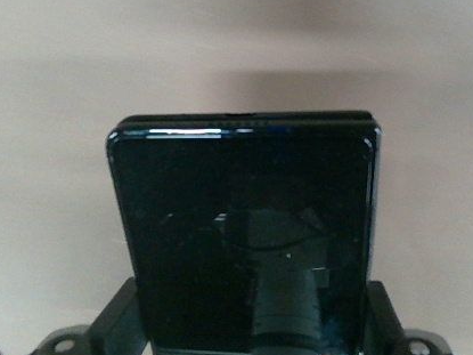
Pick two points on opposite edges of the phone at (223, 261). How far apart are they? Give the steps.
True size: about 7.0 cm
Edges: (132, 264), (369, 258)
Size in the image = sqrt((369 - 132)^2 + (264 - 258)^2) = 237 px
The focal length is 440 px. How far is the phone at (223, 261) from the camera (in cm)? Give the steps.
Depth = focal length * true size / size in the image = 440 * 7.0 / 237 = 13.0 cm
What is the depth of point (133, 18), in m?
0.197
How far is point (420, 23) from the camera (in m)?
0.190
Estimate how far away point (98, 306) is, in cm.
27.6
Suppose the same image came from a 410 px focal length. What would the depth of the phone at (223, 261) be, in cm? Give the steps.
Depth = focal length * true size / size in the image = 410 * 7.0 / 237 = 12.1 cm
